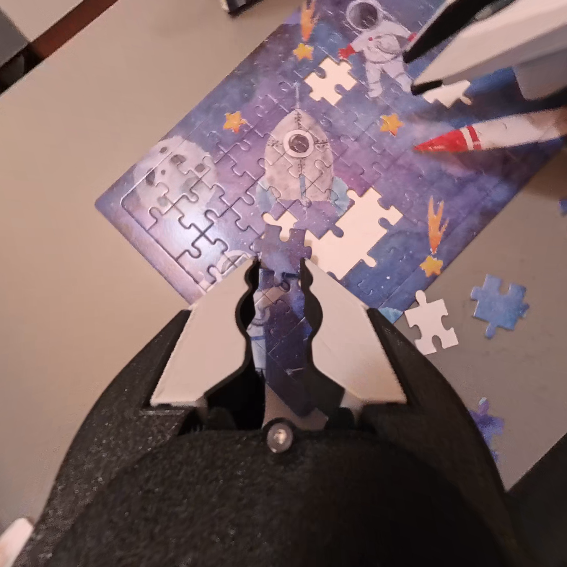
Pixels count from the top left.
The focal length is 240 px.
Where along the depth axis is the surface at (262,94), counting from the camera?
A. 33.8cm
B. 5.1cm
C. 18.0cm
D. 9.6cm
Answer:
C.
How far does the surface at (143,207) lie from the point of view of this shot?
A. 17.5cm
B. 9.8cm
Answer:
A.
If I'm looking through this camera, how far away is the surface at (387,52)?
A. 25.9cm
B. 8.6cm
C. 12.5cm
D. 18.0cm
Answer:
D.
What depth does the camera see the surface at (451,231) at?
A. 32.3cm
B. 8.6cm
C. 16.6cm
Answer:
C.
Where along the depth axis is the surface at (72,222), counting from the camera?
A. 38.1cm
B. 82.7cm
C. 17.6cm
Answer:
C.
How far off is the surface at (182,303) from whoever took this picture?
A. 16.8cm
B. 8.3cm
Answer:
A.
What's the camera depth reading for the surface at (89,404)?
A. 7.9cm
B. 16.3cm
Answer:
B.
